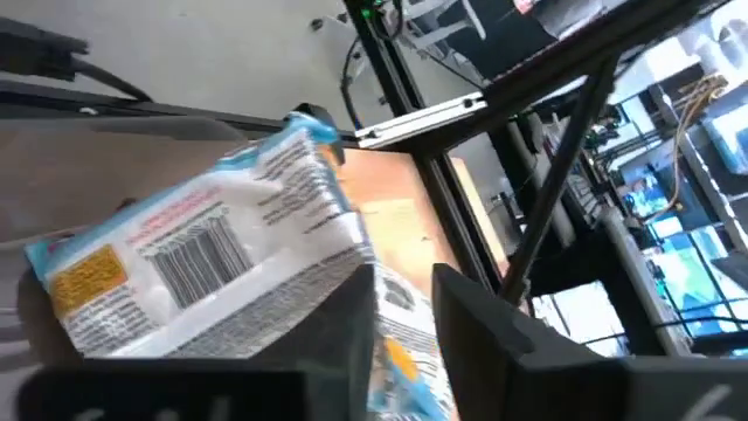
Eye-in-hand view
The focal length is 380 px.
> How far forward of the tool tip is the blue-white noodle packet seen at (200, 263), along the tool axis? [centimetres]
Around 2.8 centimetres to go.
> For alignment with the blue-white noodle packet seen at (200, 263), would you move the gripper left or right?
Left.
